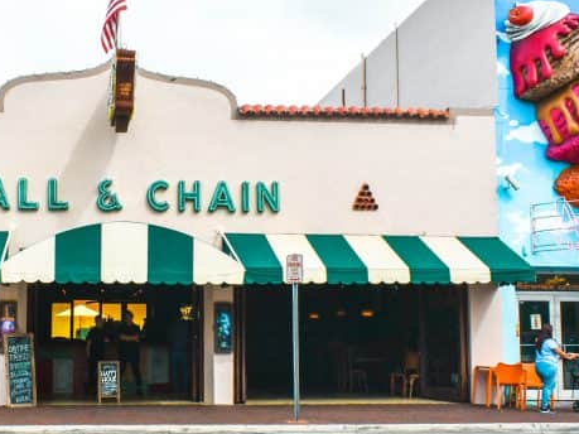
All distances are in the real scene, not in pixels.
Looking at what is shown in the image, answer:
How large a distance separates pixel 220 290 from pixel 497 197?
5917 mm

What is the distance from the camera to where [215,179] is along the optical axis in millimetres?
17665

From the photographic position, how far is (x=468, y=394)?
18.5 m

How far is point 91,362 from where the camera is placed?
19.1 metres

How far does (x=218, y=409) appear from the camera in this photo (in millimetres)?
16502

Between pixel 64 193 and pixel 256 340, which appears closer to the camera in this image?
pixel 64 193

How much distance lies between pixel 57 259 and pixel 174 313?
5898mm

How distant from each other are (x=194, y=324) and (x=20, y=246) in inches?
146

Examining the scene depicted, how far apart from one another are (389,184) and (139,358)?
622 centimetres

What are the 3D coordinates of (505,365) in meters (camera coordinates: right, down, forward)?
(3.92, 2.73, 17.63)

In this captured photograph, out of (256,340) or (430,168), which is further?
(256,340)

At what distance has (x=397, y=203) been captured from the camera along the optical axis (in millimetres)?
18464

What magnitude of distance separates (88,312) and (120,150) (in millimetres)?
4871

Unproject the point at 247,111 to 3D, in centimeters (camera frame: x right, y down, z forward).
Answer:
(-82, -204, 1792)

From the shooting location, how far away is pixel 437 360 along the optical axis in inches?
775

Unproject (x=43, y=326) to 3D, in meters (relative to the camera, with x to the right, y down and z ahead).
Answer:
(-5.51, 2.46, 20.26)

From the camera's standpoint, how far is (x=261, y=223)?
58.2ft

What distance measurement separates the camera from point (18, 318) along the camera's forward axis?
16.6 meters

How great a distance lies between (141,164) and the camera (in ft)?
56.9

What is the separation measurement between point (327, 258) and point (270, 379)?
7.89 m
